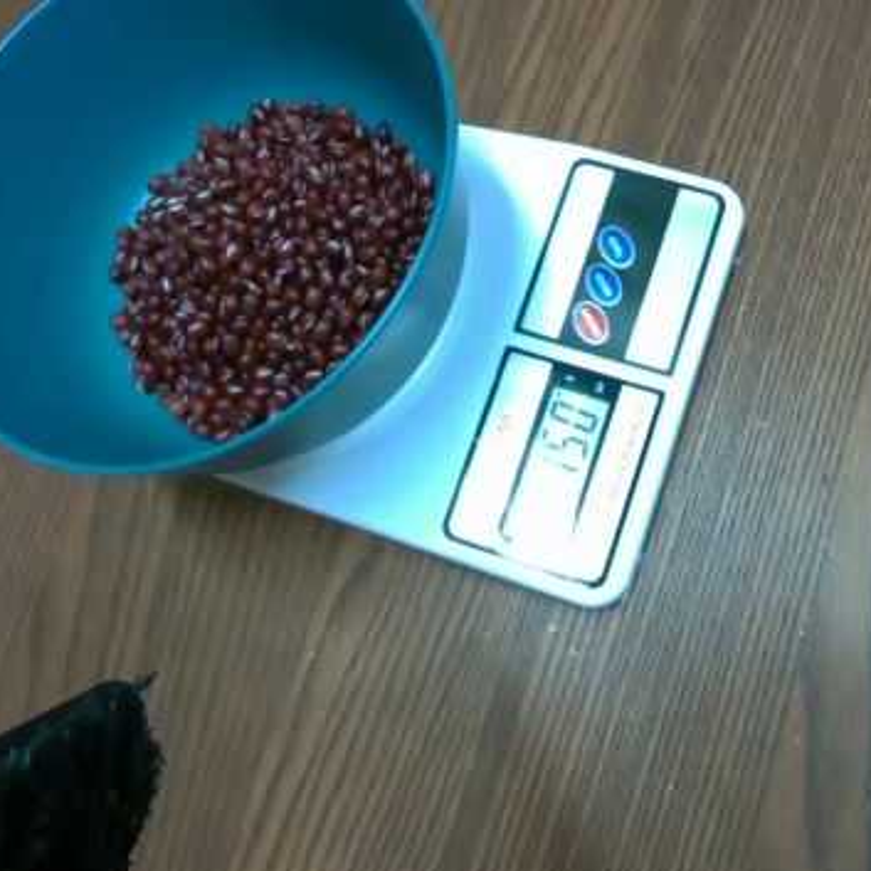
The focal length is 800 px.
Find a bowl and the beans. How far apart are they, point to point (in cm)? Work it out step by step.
Bowl: pixel (77, 124), depth ≈ 26.5 cm
Beans: pixel (270, 247), depth ≈ 25.5 cm
Difference in the image plane ≈ 8.2 cm
Depth difference = 26.5 - 25.5 = 1.0 cm
Straight-line distance = √(difference in the image plane² + depth difference²) = √(8.2² + 1.0²) = 8.3 cm
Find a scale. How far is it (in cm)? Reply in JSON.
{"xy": [502, 215], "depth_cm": 28.4}
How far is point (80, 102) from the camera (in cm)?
26.3
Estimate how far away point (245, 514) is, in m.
0.304
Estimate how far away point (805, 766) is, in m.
0.242
